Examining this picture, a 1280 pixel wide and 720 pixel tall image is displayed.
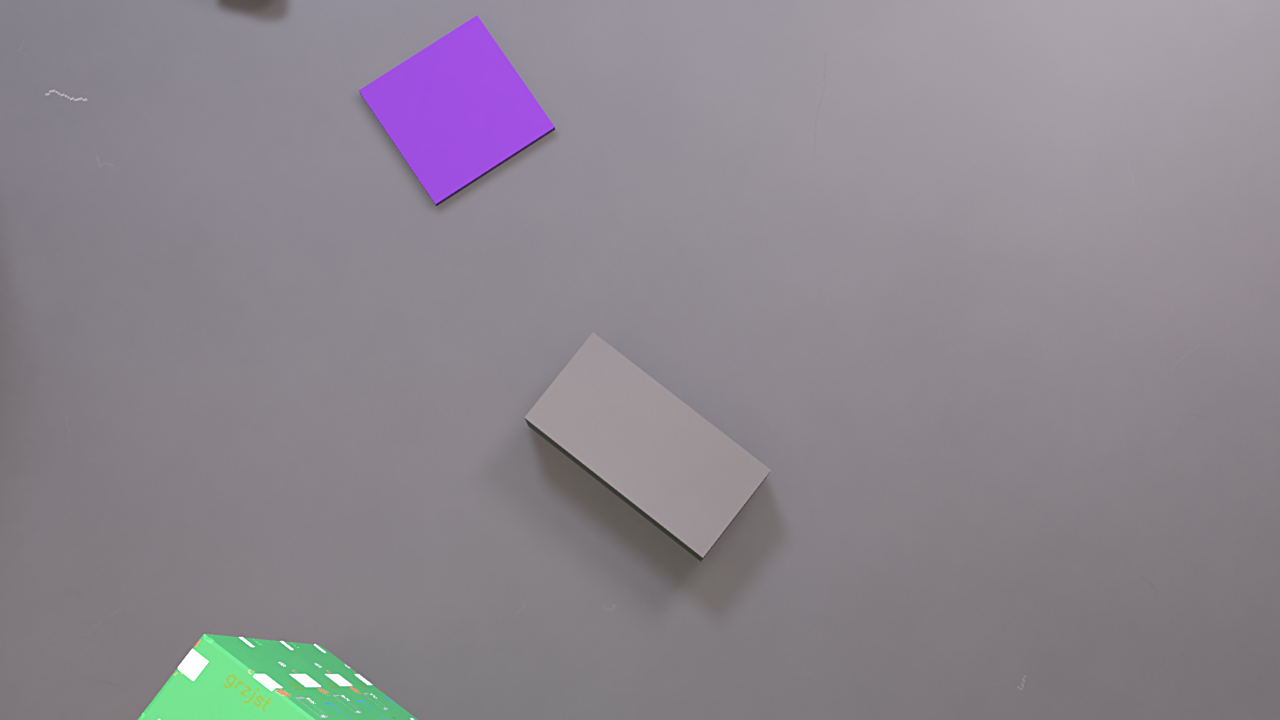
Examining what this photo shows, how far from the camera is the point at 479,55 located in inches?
23.87

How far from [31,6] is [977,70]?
326 mm

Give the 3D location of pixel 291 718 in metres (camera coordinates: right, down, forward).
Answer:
(-0.082, 0.084, 0.416)

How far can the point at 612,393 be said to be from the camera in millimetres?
568

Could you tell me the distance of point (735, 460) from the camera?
1.853 ft

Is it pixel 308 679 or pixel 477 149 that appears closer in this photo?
pixel 308 679

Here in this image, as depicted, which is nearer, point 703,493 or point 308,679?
point 308,679

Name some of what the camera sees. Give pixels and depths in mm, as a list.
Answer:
- tile (457, 110): 603 mm

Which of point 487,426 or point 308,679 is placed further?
point 487,426

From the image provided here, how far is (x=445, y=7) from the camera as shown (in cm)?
61.2

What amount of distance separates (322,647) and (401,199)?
15.1cm

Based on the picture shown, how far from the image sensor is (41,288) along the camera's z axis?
595mm

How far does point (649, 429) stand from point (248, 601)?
5.59 inches

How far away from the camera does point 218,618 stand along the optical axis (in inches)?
22.67

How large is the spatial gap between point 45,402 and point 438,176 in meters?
0.150

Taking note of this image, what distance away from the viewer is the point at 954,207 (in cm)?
60.0

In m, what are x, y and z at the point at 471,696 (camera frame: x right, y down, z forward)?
(-0.054, 0.108, 0.572)

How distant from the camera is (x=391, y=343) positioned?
0.592m
